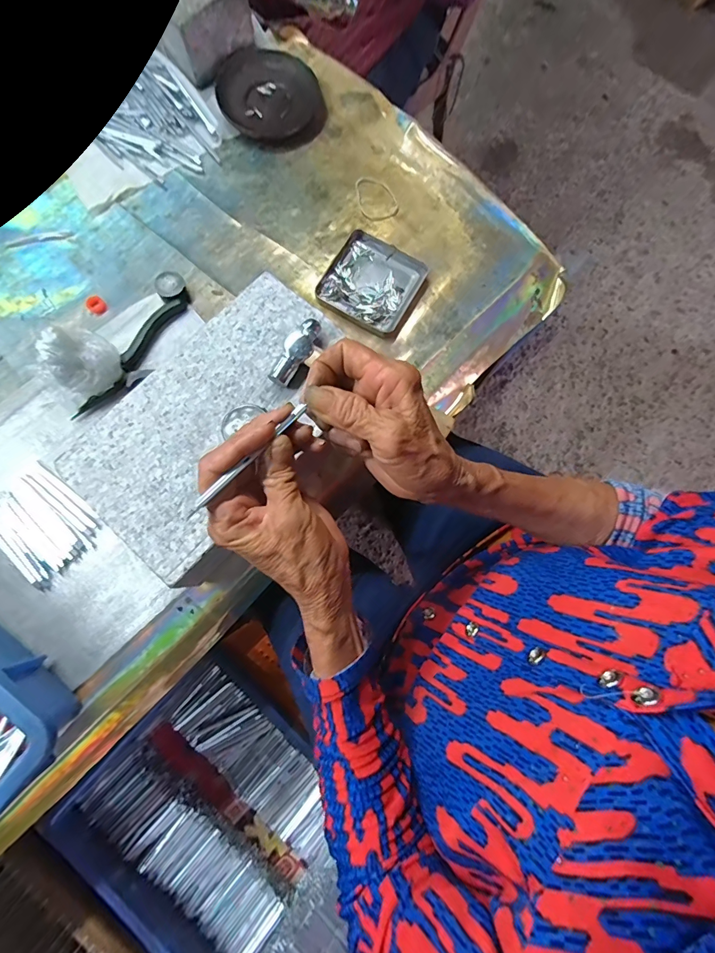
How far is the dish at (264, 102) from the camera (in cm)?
48.8
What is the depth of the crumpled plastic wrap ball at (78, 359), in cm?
38.8
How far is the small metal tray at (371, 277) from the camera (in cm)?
45.1
